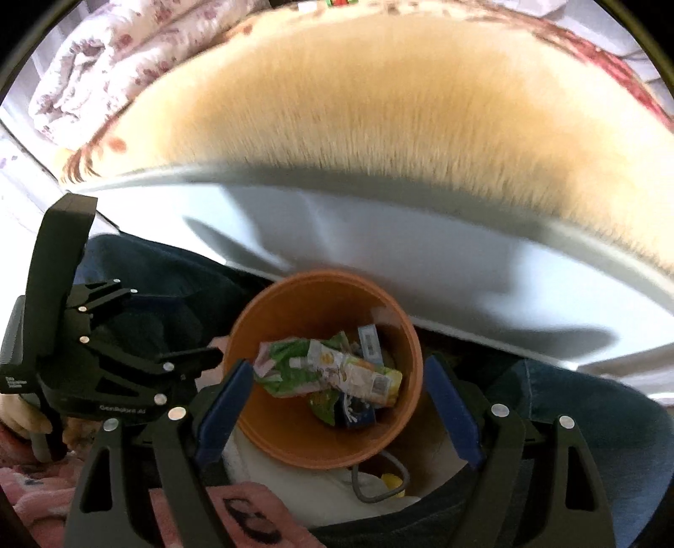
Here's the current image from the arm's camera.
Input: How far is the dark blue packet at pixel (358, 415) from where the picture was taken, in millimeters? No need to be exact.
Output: 362 mm
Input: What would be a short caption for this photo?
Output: Gripper reaching toward a bin of wrappers
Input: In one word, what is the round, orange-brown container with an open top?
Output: Bin
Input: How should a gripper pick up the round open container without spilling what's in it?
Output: Grip its sides and keep it upright
